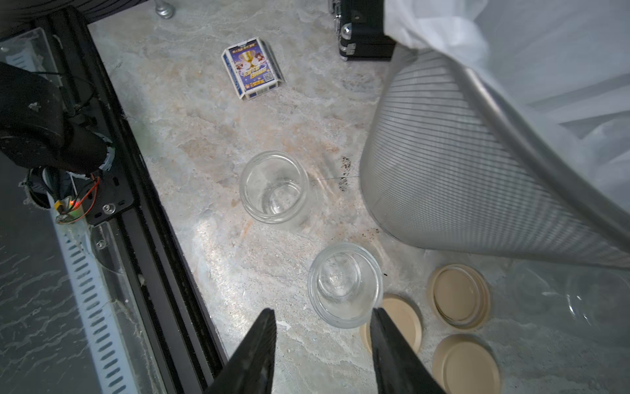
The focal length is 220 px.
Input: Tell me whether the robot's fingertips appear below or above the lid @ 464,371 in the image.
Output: above
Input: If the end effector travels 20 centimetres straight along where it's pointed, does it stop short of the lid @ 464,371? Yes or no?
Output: no
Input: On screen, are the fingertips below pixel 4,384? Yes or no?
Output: no
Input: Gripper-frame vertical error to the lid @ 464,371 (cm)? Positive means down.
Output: 24.7
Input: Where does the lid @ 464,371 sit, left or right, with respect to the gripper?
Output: right
